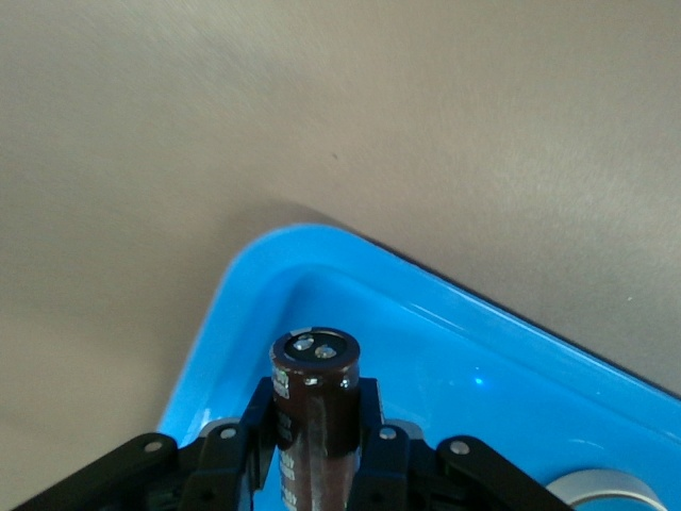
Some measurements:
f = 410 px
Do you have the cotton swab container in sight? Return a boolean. False
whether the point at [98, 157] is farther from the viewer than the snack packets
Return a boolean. No snack packets in view, so I can't say.
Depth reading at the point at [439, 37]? Roughly 15.4 centimeters
